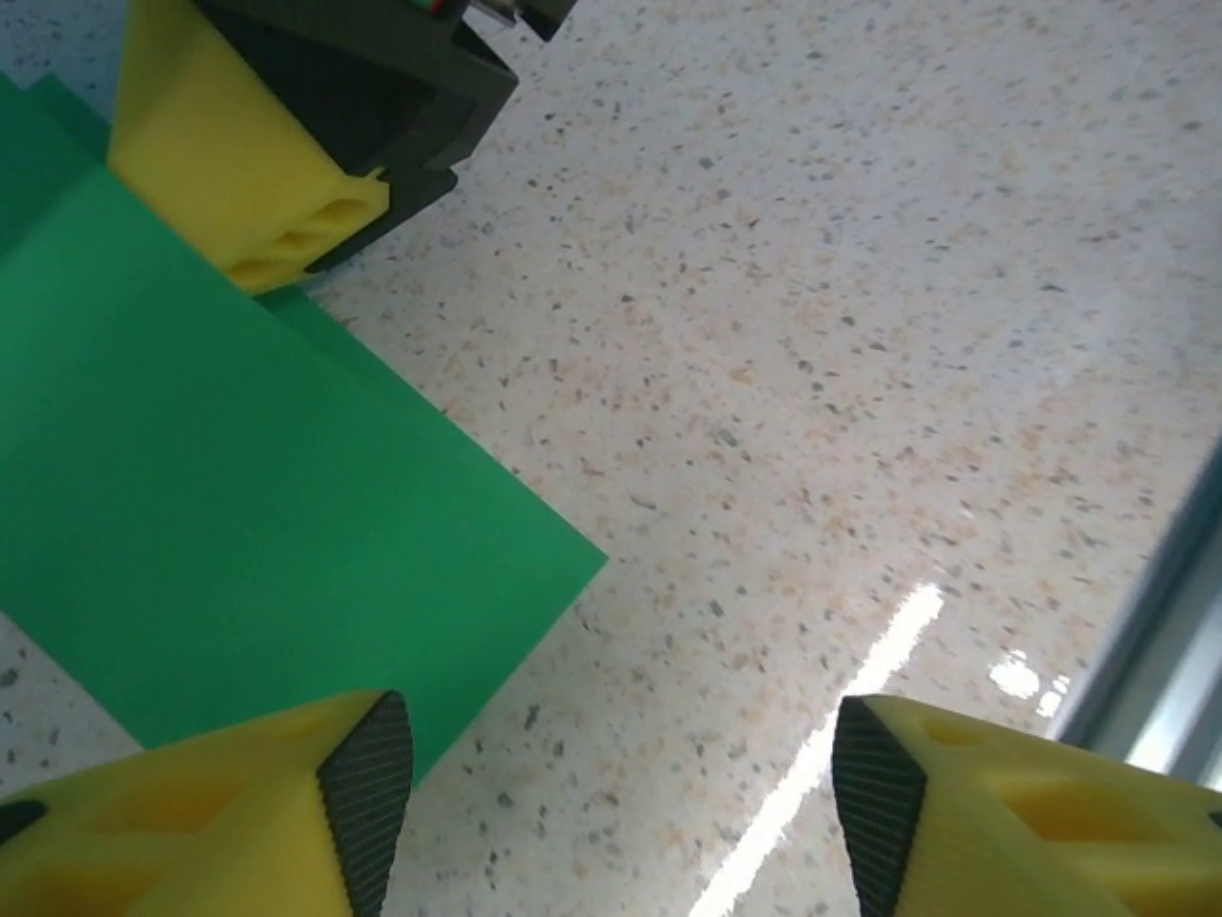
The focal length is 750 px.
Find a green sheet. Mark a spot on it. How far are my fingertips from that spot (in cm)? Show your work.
Where the fingertips would meet: pixel (621, 730), depth: about 9.3 cm
Green sheet: pixel (249, 530), depth: about 13.9 cm
Forward = object depth - fingertip depth = 13.9 - 9.3 = 4.6 cm
Right of the fingertips: about -6.9 cm
Down from the fingertips: about -2.1 cm
Distance = sqrt(forward^2 + right^2 + down^2) = sqrt(4.6^2 + (-6.9)^2 + (-2.1)^2) = 8.6 cm
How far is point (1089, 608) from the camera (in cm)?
18.2
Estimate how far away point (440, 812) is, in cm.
15.8
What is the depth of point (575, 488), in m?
0.18
